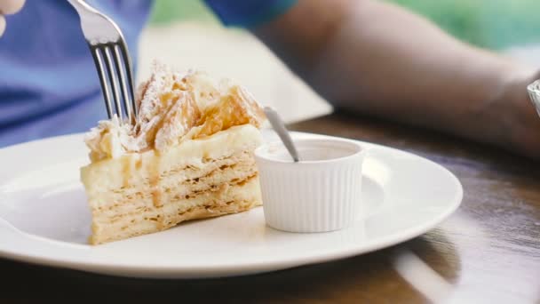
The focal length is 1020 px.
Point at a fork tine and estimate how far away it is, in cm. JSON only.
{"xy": [123, 83], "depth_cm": 65.9}
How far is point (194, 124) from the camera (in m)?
0.614
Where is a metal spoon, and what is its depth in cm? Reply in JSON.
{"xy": [281, 132], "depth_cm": 56.3}
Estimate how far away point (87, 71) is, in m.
0.849
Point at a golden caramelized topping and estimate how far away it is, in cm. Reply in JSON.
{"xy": [175, 114], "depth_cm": 59.6}
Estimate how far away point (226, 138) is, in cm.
61.5
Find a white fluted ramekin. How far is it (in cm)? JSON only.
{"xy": [311, 185], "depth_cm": 56.7}
